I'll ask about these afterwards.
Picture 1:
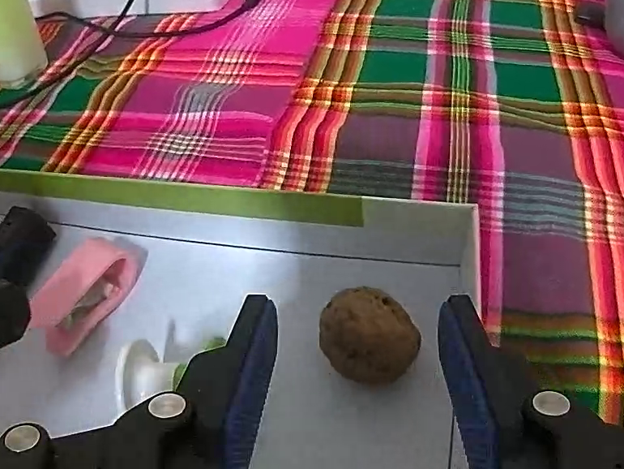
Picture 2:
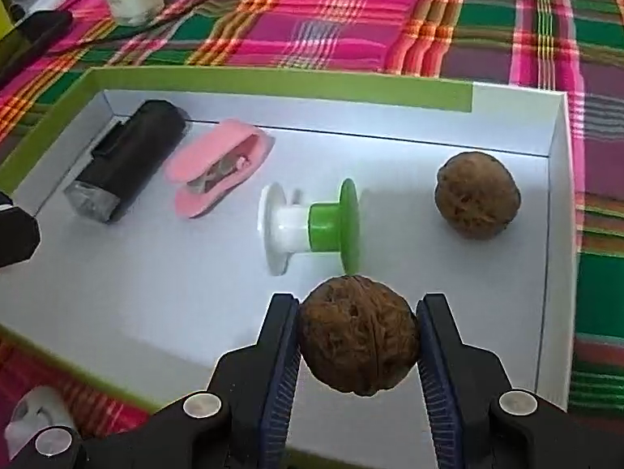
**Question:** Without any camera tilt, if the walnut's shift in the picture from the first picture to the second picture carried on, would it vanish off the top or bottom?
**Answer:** Top.

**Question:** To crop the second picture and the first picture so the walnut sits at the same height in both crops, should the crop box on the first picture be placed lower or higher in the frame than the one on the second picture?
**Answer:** Lower.

